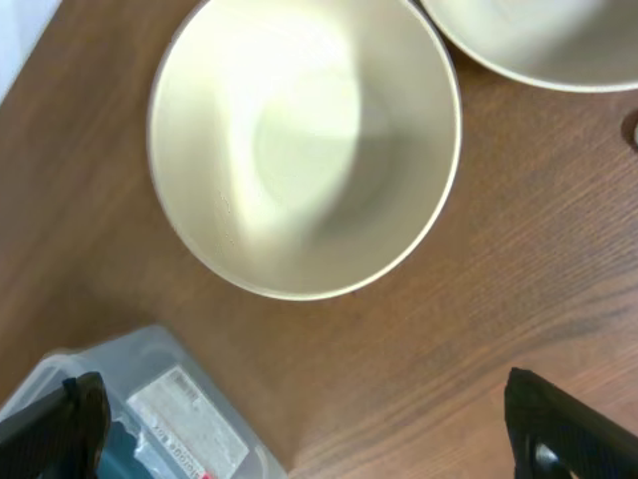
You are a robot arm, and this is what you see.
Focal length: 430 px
| camera range to pixel x=496, y=351 (millimetres) | 274 |
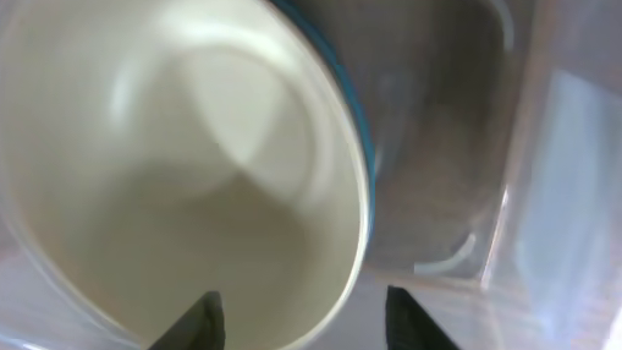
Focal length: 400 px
| camera range to pixel x=422, y=22 (millimetres) | 178 |
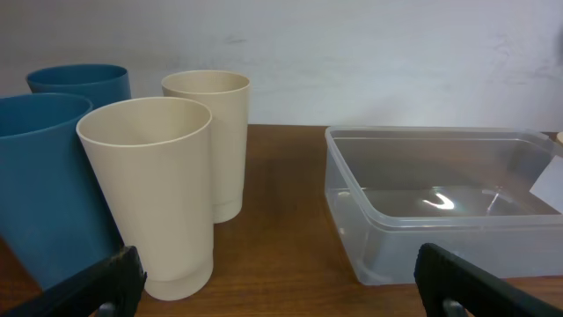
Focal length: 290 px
| camera range to pixel x=149, y=139 (millimetres) | 252 |
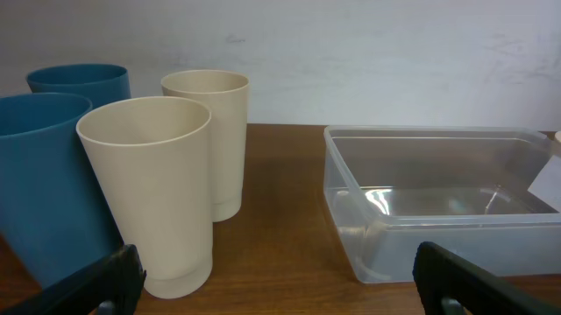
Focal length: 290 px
| camera range to pixel x=244, y=258 (millimetres) | 305 |
